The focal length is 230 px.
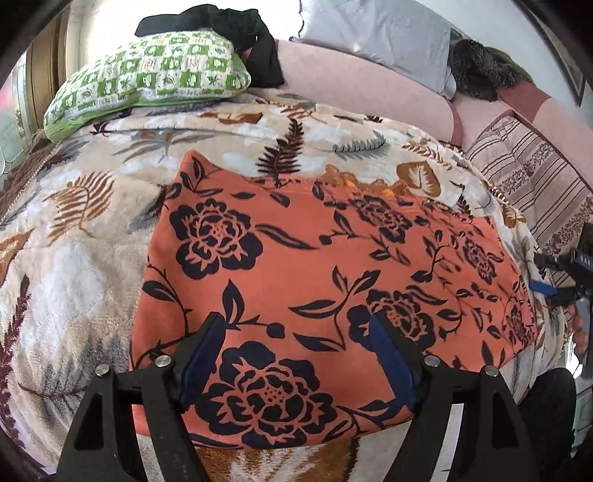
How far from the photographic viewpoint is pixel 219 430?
89 millimetres

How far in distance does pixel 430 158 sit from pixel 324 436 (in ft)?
2.087

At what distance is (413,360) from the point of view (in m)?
0.070

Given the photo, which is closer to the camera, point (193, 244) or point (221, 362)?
point (221, 362)

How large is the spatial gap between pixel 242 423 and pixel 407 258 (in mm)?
193

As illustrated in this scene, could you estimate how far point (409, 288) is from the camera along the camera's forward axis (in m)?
0.176

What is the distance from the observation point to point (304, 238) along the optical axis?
7.22 inches

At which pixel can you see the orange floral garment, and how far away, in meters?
[315, 260], 0.172 meters

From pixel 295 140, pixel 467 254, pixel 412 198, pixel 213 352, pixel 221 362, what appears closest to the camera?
pixel 213 352

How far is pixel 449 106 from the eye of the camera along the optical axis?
55.2cm

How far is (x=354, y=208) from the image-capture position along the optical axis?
8.97 inches

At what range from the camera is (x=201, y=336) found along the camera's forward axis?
3.32 inches

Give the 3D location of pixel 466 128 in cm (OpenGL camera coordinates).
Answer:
(67.4, 49.9, -59.7)

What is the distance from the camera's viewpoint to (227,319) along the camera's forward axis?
133 mm

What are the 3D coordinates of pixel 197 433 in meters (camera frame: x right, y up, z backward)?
(-0.052, -0.095, -0.084)

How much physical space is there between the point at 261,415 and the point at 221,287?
0.085m

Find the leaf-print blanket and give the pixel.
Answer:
(74, 260)

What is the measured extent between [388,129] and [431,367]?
2.020 feet

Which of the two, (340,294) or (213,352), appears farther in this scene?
(340,294)
